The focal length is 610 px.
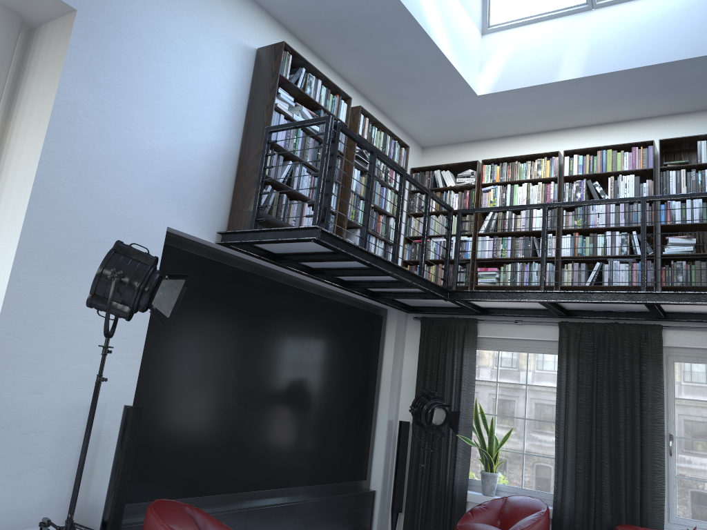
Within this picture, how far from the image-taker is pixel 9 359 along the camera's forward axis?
3.33m

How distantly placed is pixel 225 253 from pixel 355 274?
3.70ft

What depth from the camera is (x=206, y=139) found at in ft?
15.1

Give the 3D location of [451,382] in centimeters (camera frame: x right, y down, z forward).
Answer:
(105, 153, 656)

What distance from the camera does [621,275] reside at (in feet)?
19.0

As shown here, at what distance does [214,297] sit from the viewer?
15.7 ft

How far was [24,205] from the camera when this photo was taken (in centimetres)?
347

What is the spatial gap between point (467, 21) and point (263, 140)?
2.66 m

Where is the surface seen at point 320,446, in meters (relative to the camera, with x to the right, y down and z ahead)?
(-0.31, 1.98, 5.86)

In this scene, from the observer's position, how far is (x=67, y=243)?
3644 millimetres

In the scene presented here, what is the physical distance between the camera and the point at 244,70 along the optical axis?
4.99m

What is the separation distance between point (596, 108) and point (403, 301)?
285cm

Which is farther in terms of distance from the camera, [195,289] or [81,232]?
[195,289]

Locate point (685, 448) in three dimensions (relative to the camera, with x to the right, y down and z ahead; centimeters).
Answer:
(299, 187, 550)

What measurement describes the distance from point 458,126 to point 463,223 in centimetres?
113

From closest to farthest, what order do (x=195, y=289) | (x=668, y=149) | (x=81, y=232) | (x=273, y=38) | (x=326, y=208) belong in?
(x=81, y=232), (x=326, y=208), (x=195, y=289), (x=273, y=38), (x=668, y=149)

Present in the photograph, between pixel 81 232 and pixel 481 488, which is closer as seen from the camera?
pixel 81 232

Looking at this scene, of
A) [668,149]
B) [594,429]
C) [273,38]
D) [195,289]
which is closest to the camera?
[195,289]

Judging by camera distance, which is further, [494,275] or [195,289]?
[494,275]

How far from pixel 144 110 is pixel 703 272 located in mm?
4846

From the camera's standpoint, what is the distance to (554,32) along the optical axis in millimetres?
5973

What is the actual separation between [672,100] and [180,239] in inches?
188

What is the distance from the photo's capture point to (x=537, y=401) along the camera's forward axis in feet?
20.6
